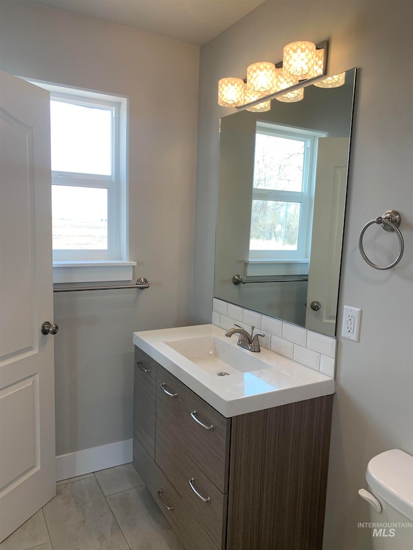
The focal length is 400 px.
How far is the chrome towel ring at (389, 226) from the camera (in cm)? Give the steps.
Endpoints: (387, 211), (387, 270)
Real span ≈ 19.4 cm
Apparent span = 270 − 211 = 59 px
Depth = focal length × real span / apparent span = 400 × 19.4 / 59 = 131.5 cm
